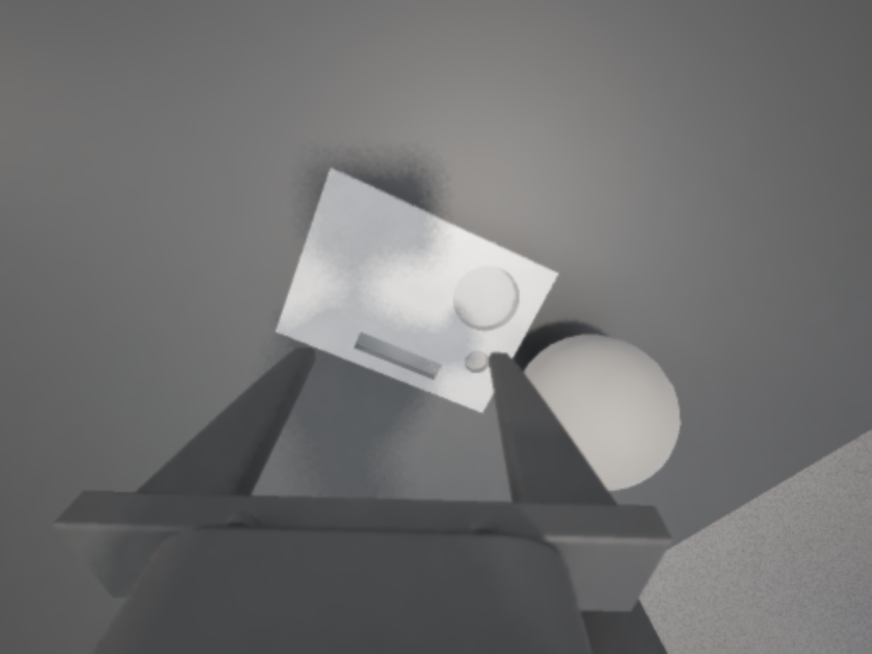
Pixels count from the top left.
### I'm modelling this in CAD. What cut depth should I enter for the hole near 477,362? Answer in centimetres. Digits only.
0.5

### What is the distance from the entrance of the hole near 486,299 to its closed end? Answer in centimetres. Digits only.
0.7

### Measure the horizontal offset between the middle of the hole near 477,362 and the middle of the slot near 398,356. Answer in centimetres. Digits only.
3.7

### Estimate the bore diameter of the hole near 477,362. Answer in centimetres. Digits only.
1.2

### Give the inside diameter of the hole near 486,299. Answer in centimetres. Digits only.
3.0

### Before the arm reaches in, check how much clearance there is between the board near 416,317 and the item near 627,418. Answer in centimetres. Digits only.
0.8

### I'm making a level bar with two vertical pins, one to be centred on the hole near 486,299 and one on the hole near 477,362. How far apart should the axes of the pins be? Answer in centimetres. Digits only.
3.0

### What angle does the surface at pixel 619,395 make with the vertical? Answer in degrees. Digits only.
52

